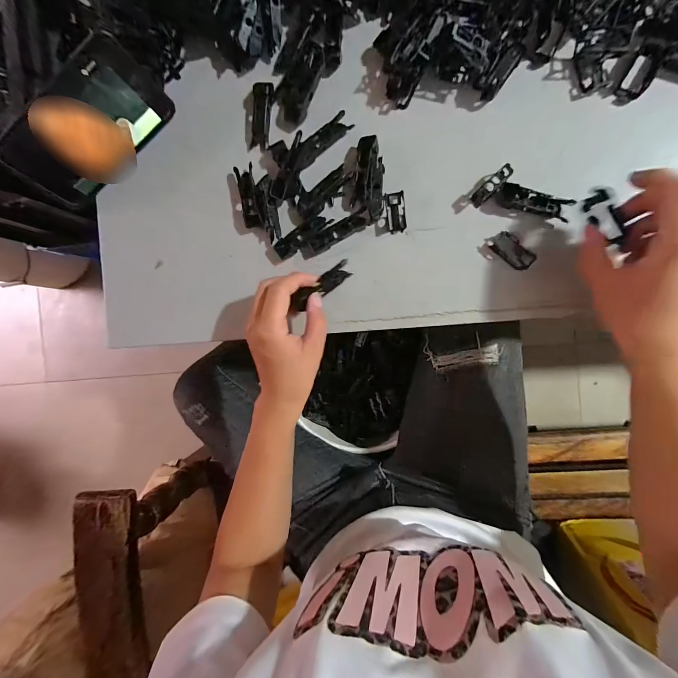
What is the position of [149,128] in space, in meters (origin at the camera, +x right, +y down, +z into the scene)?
(-0.207, -0.230, 0.343)

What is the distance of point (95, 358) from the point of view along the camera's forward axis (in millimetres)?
1346

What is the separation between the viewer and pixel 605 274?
0.243 m

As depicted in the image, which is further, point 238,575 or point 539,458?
point 539,458

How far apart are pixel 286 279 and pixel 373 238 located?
10.9 centimetres

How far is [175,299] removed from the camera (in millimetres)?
538

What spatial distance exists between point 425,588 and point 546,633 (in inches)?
3.18

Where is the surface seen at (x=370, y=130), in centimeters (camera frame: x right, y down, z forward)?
(3.2, -20.9, 31.5)

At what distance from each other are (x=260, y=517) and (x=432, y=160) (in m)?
0.390

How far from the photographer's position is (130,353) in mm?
1463

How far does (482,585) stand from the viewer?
0.222 metres

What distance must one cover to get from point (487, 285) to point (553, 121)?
0.164 m

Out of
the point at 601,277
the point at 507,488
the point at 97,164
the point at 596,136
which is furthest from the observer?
the point at 507,488

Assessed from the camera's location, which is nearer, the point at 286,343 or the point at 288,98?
the point at 286,343

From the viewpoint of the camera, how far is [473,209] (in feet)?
1.009

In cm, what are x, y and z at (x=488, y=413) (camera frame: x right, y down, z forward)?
(19.1, 9.5, 40.1)

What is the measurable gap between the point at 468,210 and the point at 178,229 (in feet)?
1.415

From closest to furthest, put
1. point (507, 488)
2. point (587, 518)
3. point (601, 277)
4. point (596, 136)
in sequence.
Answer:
point (601, 277)
point (596, 136)
point (507, 488)
point (587, 518)

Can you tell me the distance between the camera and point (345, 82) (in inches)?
12.58

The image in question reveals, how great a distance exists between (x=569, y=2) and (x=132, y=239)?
53.1cm

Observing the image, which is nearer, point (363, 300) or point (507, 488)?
point (363, 300)

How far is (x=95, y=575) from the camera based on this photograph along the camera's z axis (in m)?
0.413

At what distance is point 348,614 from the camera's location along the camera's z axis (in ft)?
0.716
